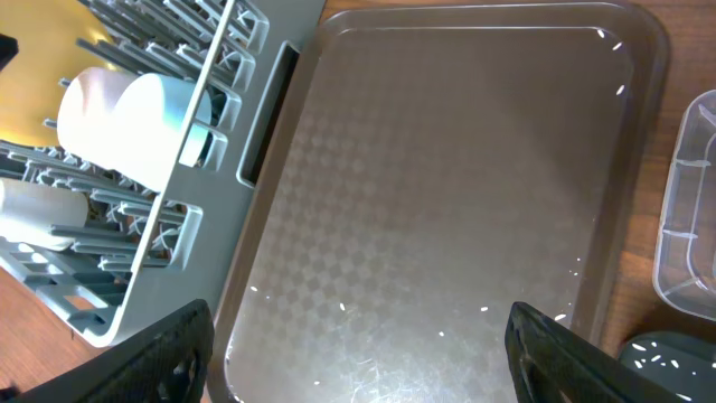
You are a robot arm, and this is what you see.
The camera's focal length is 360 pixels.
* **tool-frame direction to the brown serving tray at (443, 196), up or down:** Down.
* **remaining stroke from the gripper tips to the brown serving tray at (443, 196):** 19.5 cm.
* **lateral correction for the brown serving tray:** Right.
